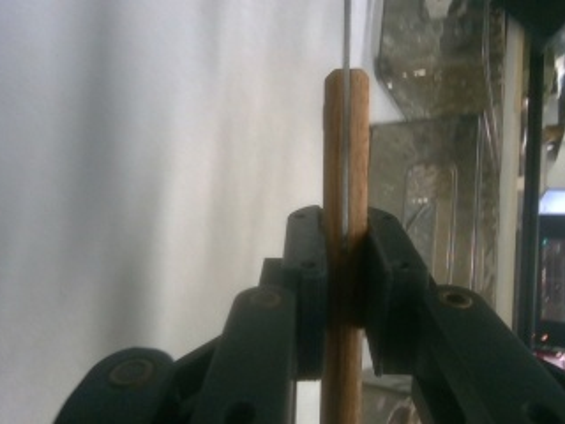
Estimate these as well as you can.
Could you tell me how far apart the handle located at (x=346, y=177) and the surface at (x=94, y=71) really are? Roughly 7.2 centimetres
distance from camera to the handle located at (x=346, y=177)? Roughly 8.7 centimetres
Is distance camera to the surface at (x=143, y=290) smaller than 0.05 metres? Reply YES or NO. NO
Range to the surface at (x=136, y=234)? Roughly 11.6 centimetres
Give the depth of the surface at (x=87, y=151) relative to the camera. Roughly 10.3 centimetres
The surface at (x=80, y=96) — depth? Roughly 10.1 centimetres
